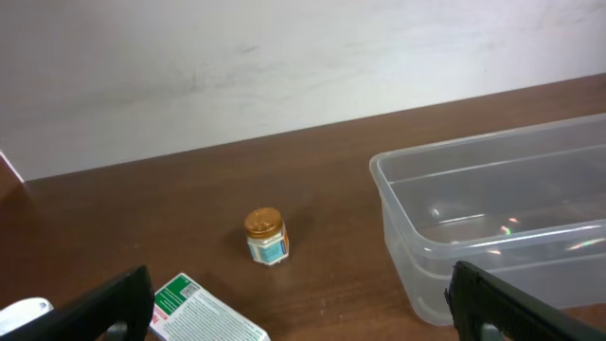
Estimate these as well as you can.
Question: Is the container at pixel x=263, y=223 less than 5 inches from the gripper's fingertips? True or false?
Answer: false

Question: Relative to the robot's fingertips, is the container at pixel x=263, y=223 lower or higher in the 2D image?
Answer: higher

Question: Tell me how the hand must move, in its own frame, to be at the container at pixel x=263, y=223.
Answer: left: 1.6 inches / down: 4.5 inches / forward: 7.4 inches

